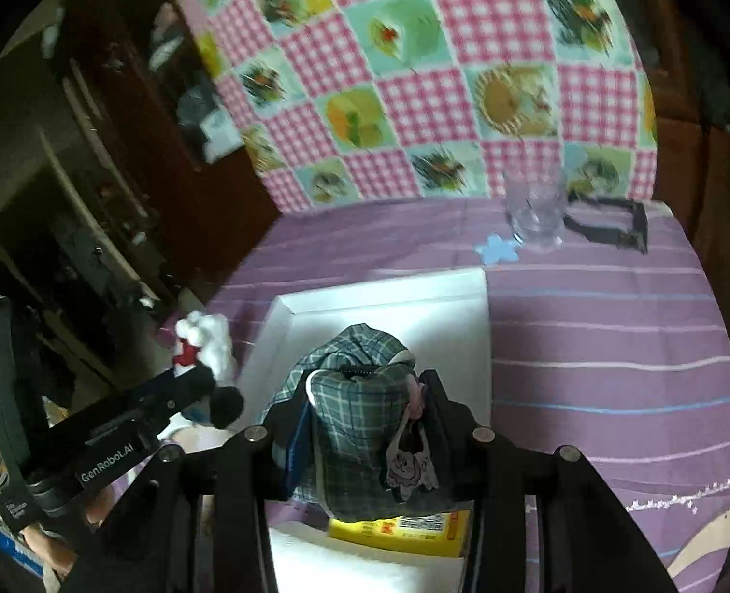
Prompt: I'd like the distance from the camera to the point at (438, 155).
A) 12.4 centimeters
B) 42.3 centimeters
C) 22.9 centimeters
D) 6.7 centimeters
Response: B) 42.3 centimeters

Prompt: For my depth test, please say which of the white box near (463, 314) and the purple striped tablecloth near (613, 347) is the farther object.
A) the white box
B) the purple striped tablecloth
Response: A) the white box

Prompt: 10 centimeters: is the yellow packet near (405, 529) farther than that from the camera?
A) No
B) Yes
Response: B) Yes

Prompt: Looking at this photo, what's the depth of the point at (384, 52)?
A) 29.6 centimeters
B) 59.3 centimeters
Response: A) 29.6 centimeters

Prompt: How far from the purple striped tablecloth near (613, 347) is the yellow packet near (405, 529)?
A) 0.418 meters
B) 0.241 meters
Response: B) 0.241 meters

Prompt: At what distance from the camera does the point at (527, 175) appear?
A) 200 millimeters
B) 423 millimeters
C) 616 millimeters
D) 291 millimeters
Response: D) 291 millimeters

